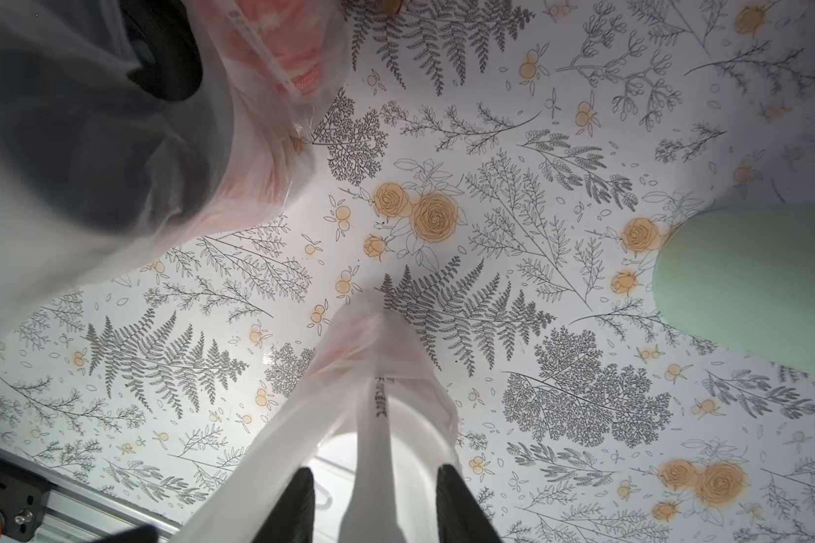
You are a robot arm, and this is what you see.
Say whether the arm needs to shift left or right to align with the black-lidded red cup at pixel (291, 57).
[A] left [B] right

A

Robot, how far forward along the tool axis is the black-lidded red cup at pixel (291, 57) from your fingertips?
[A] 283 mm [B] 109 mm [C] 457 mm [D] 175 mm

D

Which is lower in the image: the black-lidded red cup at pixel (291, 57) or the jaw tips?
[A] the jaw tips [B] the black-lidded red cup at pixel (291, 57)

A

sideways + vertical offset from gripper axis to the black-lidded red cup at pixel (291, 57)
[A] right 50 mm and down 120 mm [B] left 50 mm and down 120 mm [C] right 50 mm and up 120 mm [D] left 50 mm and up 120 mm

D

